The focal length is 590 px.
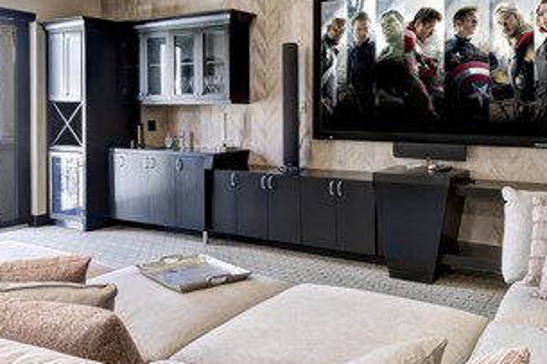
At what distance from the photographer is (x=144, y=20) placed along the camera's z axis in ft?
20.9

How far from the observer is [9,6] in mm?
6083

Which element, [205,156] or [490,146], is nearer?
[490,146]

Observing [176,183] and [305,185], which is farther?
[176,183]

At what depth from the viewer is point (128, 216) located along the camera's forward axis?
6.41m

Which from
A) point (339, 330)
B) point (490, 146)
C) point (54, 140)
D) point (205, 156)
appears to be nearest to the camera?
point (339, 330)

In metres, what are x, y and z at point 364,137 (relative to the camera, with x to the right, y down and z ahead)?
(0.82, -0.40, 5.11)

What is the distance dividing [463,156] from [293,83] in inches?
65.9

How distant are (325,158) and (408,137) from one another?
914 mm

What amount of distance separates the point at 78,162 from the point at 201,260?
3932 mm

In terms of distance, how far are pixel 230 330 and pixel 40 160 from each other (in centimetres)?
510

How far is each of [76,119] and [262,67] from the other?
221cm

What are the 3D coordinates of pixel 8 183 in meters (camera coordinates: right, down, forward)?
(-2.76, 0.00, 6.41)

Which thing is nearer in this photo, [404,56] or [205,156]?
[404,56]

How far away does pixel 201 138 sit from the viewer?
21.2ft

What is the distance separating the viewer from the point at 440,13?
15.0ft

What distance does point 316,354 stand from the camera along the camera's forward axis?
1.91m

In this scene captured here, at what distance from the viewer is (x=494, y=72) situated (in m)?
4.36

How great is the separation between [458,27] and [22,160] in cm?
467

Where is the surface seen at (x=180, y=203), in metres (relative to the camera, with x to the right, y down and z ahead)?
(-0.90, 0.20, 5.90)

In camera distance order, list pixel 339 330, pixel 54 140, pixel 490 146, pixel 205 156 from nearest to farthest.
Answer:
pixel 339 330 < pixel 490 146 < pixel 205 156 < pixel 54 140

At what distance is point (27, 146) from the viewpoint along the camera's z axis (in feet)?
21.2

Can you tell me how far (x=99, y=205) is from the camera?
647 cm
